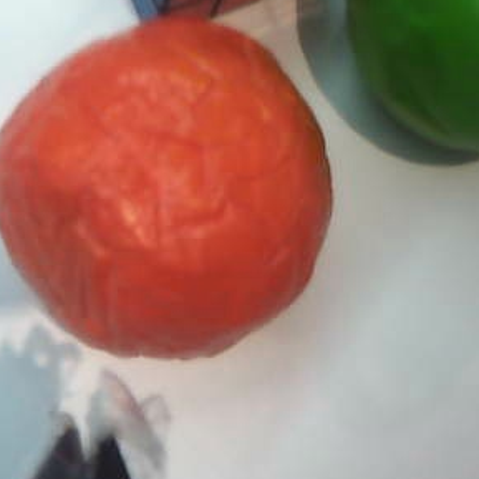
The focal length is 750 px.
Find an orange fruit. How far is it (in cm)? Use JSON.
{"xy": [161, 183], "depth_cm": 13.2}
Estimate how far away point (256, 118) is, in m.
0.14
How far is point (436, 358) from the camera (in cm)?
20.7
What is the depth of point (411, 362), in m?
0.21
